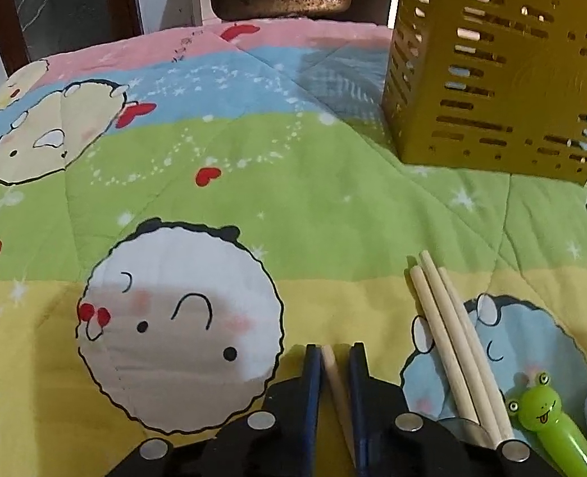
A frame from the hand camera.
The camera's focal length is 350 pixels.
Query: What distance is the spot at [440, 184] from the camera at?
Result: Approx. 178 millimeters
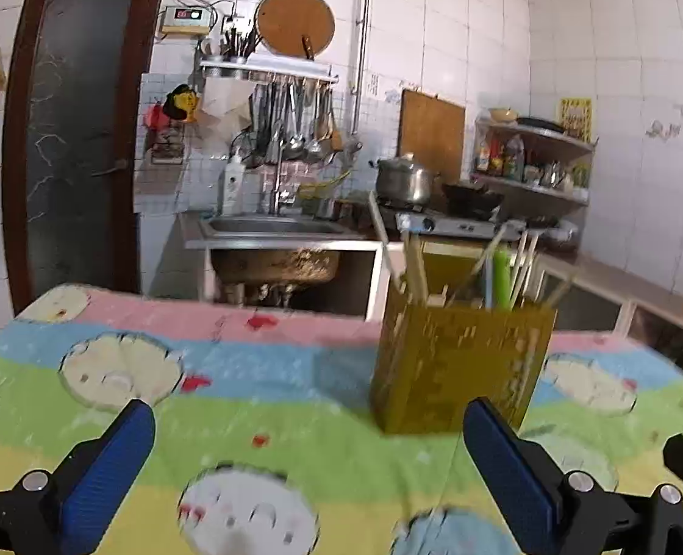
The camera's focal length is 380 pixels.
Query: What distance is the spot at [60, 290] from the camera at?
Result: Approx. 469 millimeters
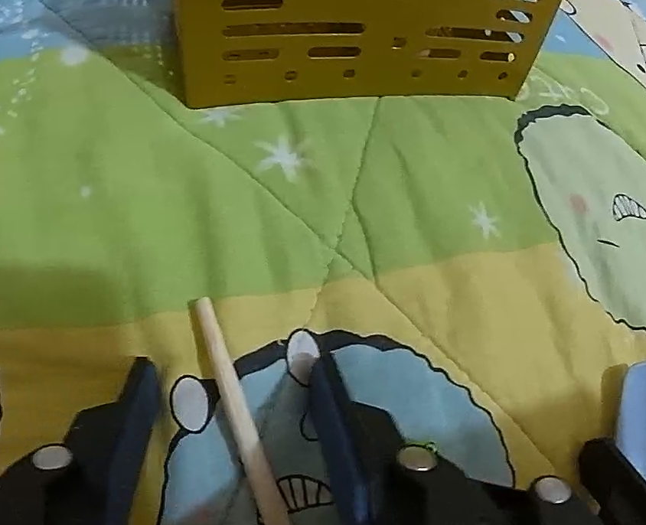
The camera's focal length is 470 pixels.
Query: What distance is the spot at [291, 416] from the camera at?
Result: Approx. 116 millimeters
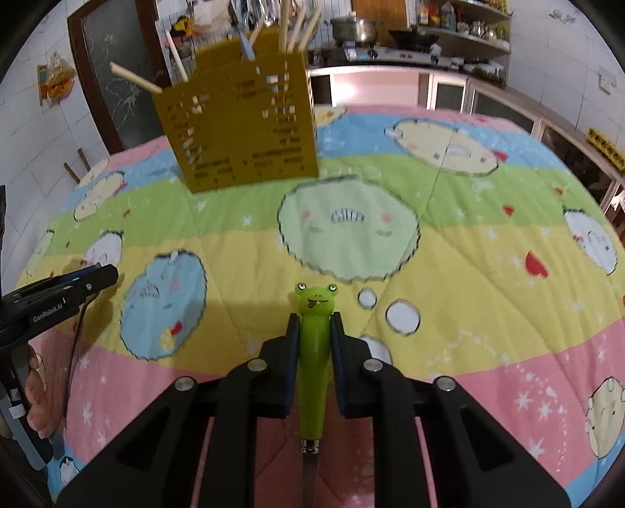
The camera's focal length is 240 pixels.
Query: What distance is the spot at [358, 143] from the camera at?
Result: Approx. 266 millimeters
